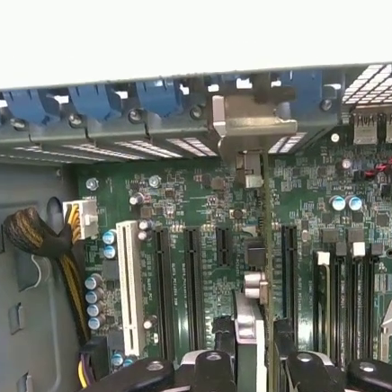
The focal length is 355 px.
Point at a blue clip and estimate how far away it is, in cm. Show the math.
Position in the image: (158, 94)
Edge pixels: (139, 100), (181, 95)
Size in the image = √((181 - 139)² + (100 - 95)²) = 42 px
Physical size ≈ 1.2 cm
Distance = focal length × physical size / size in the image = 355 × 1.2 / 42 = 10.1 cm
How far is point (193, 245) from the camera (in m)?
0.223
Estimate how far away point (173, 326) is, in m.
0.234
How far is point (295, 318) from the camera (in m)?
0.225
